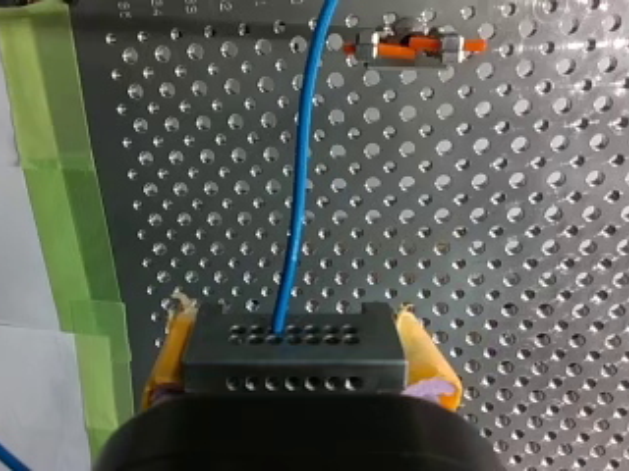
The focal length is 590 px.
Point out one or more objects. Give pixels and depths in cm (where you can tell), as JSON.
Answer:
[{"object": "perforated metal desk", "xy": [553, 244], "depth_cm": 35.3}, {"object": "thin blue cable", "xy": [297, 197]}]

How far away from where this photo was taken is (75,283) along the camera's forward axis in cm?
40.1

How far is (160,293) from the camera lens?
1.293 ft

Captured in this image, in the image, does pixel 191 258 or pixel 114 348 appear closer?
pixel 191 258

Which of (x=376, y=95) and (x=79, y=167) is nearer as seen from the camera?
(x=376, y=95)

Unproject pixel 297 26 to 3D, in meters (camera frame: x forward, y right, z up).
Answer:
(0.329, -0.009, 0.115)

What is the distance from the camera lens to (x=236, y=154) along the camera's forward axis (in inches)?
14.02

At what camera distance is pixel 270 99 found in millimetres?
344

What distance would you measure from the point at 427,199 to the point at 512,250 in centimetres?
5.8

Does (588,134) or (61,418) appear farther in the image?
(61,418)

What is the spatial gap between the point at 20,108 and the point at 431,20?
0.826 ft

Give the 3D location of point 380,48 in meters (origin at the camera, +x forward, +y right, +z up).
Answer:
(0.177, 0.019, 0.055)

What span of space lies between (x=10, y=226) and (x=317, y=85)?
229 millimetres

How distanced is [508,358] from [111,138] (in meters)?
0.28

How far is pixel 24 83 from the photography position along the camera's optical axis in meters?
0.36

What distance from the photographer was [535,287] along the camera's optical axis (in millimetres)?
360

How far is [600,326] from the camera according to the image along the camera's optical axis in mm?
362

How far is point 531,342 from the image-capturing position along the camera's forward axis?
0.37 meters
